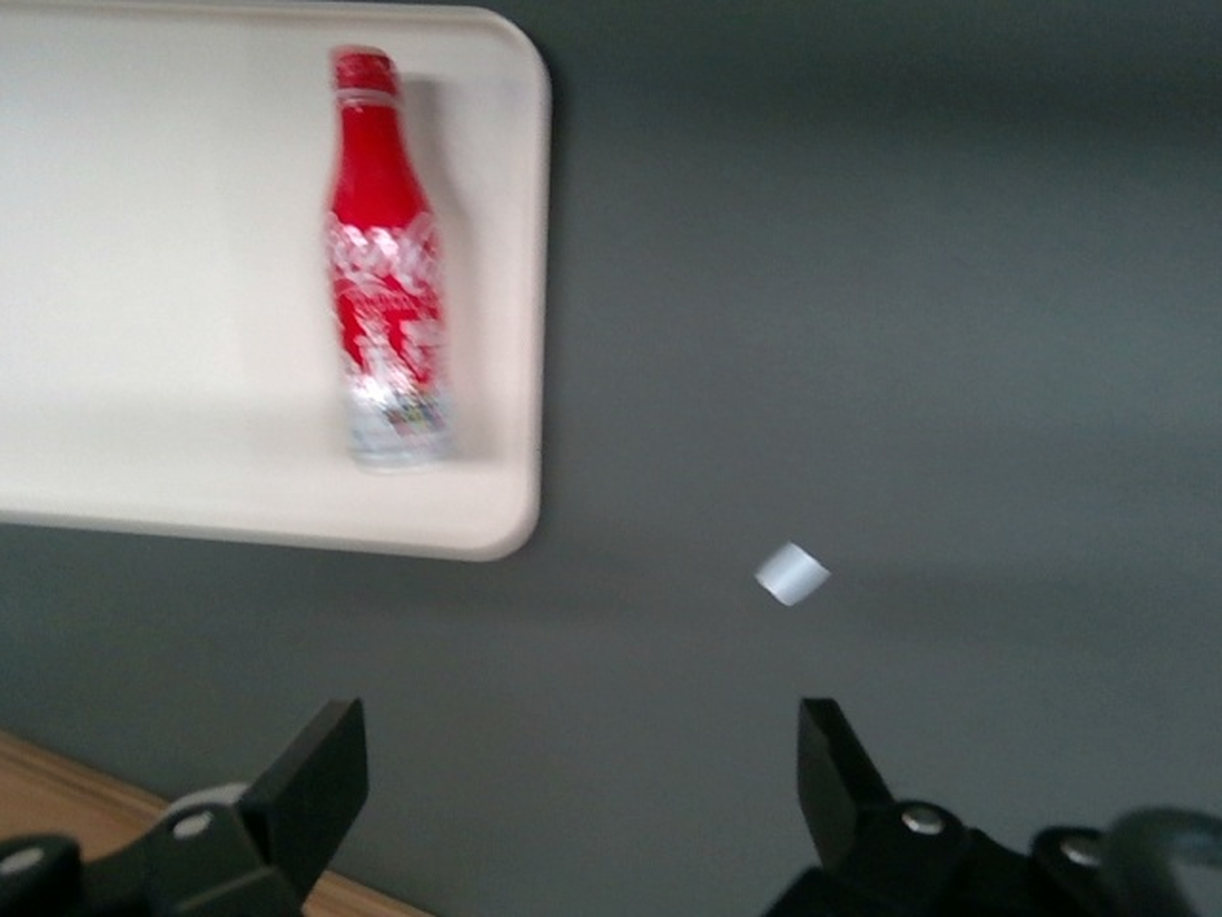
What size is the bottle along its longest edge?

181 mm

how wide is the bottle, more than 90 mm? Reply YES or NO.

NO

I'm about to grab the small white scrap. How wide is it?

29 mm

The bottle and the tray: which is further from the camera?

the tray

